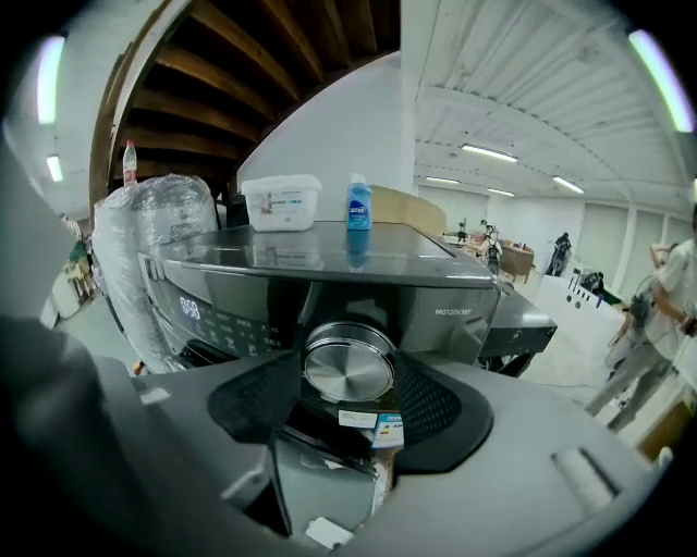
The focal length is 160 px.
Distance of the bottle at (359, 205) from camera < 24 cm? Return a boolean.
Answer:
false
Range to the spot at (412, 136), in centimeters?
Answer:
About 154.8 cm from the camera.
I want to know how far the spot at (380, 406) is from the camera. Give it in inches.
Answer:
The camera is 5.0 in from the spot at (380, 406).
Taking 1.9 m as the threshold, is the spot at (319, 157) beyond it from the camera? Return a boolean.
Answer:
false
